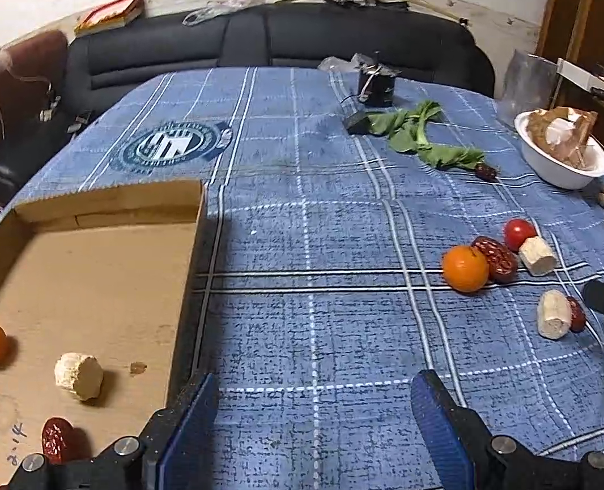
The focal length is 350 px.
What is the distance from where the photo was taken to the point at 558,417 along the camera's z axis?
0.16 metres

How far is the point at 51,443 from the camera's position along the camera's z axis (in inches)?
4.85

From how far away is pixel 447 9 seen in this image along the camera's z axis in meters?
1.18

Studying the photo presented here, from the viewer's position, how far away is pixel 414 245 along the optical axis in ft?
0.89

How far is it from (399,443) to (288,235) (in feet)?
0.58

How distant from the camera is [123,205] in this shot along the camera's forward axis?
0.876 feet

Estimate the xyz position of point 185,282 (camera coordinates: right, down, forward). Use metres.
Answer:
(-0.067, 0.020, 0.191)

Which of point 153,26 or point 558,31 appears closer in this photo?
point 558,31

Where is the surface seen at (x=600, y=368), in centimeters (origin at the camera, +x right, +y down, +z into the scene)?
(23.1, 8.8, 18.2)

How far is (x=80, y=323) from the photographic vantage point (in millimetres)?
201

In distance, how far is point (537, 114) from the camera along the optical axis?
34.5 cm

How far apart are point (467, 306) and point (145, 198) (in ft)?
0.87

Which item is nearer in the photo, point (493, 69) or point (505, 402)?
point (505, 402)

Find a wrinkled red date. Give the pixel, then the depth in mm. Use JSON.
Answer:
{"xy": [57, 438], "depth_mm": 126}

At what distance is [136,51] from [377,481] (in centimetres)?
157.5

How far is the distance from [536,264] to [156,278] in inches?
11.87

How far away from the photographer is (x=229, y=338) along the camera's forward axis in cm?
20.6

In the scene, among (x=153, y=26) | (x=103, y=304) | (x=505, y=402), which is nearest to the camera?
(x=505, y=402)

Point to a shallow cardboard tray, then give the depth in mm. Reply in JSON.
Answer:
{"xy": [102, 265], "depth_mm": 244}
